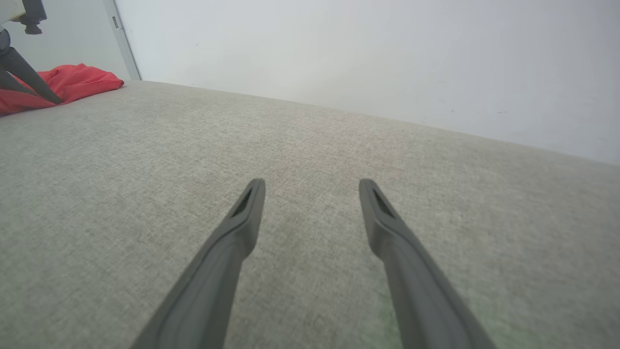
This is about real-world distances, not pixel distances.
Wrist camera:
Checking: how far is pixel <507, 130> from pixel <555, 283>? about 0.383 m
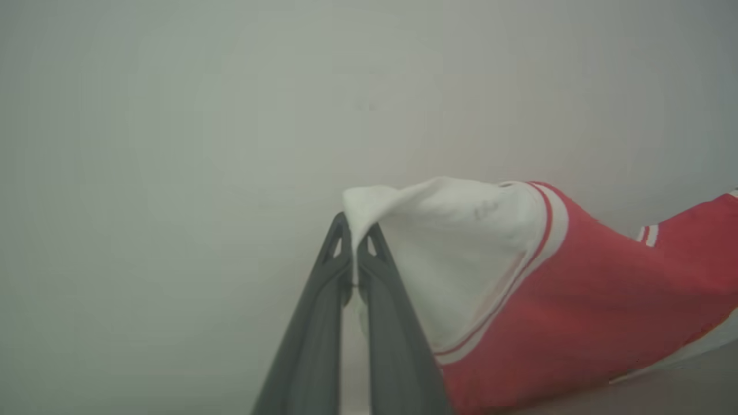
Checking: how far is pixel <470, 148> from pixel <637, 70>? about 0.200 m
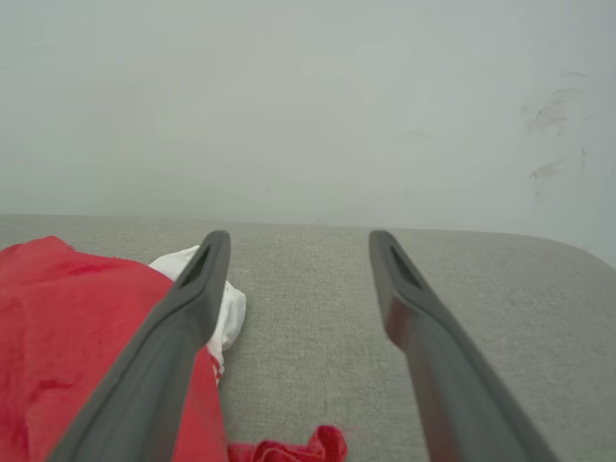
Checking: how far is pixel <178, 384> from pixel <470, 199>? about 0.602 m
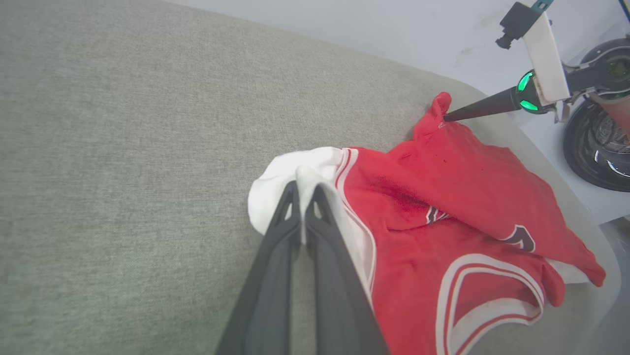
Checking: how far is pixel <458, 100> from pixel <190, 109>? about 0.467 m
